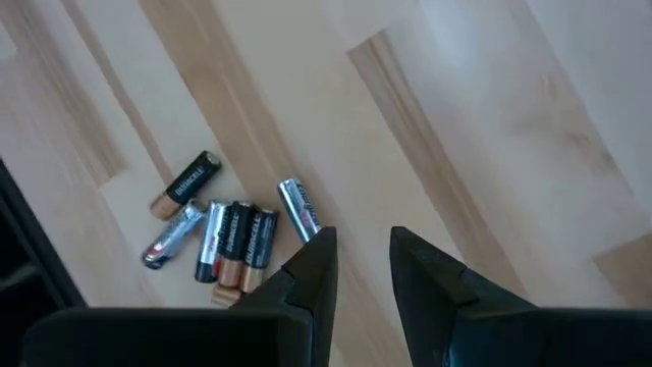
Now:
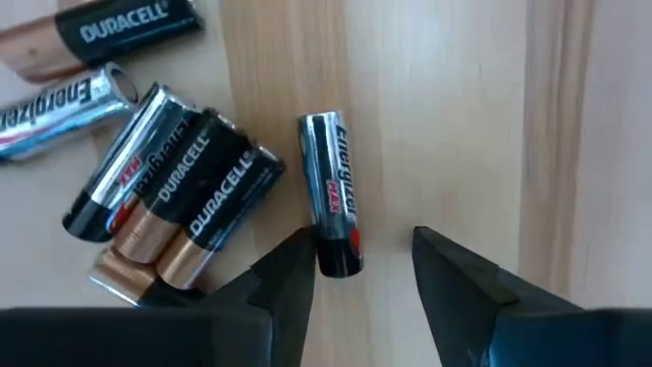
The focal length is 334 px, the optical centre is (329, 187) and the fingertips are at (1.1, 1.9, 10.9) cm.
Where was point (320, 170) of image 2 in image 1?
[295, 209]
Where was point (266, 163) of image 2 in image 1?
[267, 215]
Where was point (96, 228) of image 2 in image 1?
[208, 275]
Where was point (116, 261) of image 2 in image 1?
[222, 290]
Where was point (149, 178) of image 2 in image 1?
[221, 243]
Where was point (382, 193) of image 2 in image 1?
[338, 208]
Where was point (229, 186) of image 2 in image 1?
[255, 233]
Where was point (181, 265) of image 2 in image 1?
[249, 280]
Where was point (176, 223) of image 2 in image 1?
[239, 260]
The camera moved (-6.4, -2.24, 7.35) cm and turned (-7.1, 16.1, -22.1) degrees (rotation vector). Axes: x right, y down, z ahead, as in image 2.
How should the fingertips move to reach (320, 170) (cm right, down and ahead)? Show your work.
Match in image 1: (295, 209)
Lens distortion: small
With the camera's turn undone = (295, 209) rotated by (7.1, -16.1, 22.1) degrees = (199, 134)
Parallax in x = 199 - 320 = -121 px
Pixels from centre = 199 - 329 = -130 px
Depth = (focal length · move right - pixels from centre · move ahead) / parallax = (334 · (-6.4) - (-130) · 7.35) / (-121) = (-2137.6 - (-955.5)) / (-121) = -1182.1 / (-121) = 9.8 cm
Right of the camera = (x - centre x) · depth / focal length = (320 - 329) · 9.8 / 334 = -0.3 cm
Down from the camera = (y - centre y) · depth / focal length = (170 - 187) · 9.8 / 334 = -0.5 cm
From the fingertips = (right, down, depth) - fingertips = (-0.3, -0.5, 9.8) - (1.1, 1.9, 10.9) = (-1.4, -2.4, -1.1) cm
If I closed now, would that point be between the fingertips? no
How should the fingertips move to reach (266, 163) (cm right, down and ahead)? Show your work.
Match in image 1: (267, 215)
Lens distortion: small
With the camera's turn undone = (267, 215) rotated by (7.1, -16.1, 22.1) degrees = (165, 128)
Parallax in x = 165 - 266 = -101 px
Pixels from centre = 165 - 329 = -164 px
Depth = (focal length · move right - pixels from centre · move ahead) / parallax = (334 · (-6.4) - (-164) · 7.35) / (-101) = (-2137.6 - (-1205.4)) / (-101) = -932.2 / (-101) = 9.2 cm
Right of the camera = (x - centre x) · depth / focal length = (266 - 329) · 9.2 / 334 = -1.7 cm
Down from the camera = (y - centre y) · depth / focal length = (163 - 187) · 9.2 / 334 = -0.7 cm
From the fingertips = (right, down, depth) - fingertips = (-1.7, -0.7, 9.2) - (1.1, 1.9, 10.9) = (-2.8, -2.6, -1.7) cm
If I closed now, would that point be between the fingertips? no
